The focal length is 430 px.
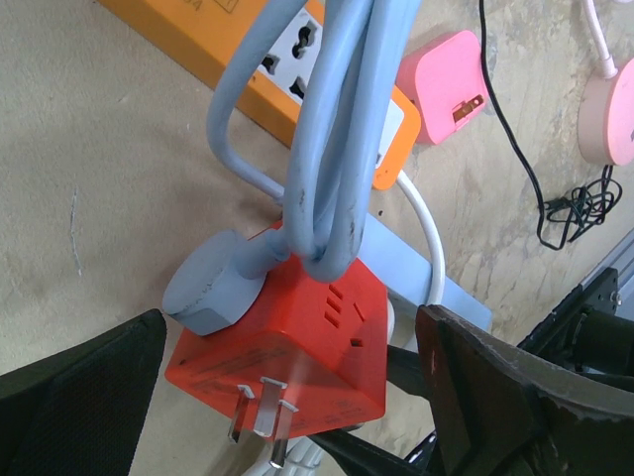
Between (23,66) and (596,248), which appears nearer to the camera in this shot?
(23,66)

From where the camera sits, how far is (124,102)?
0.568 ft

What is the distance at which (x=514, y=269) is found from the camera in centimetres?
38.7

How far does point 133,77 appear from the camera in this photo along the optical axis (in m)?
0.173

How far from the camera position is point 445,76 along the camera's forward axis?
257 millimetres

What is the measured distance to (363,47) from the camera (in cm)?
9.0

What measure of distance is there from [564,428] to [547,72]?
0.369 metres

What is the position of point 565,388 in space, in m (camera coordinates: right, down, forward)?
(0.046, 0.028, 0.078)

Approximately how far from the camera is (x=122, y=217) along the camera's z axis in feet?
0.594

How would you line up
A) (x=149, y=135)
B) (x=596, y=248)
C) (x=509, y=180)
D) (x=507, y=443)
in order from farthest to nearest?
1. (x=596, y=248)
2. (x=509, y=180)
3. (x=149, y=135)
4. (x=507, y=443)

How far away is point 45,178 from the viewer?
0.531 feet

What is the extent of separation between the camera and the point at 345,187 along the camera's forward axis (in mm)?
97

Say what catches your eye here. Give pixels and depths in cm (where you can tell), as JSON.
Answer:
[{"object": "pale blue plug", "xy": [210, 289], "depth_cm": 13.2}, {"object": "looped blue cable", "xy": [339, 120]}, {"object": "socket", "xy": [289, 342], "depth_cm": 12.5}, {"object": "orange power strip", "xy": [190, 30], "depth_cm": 15.2}]

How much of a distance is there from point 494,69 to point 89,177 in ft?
0.924

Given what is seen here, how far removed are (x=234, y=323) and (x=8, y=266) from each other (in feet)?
0.313

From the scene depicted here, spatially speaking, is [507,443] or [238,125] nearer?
[507,443]

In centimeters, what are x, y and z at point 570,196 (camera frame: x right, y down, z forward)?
(25.5, -4.1, 42.5)

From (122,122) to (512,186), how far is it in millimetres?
306
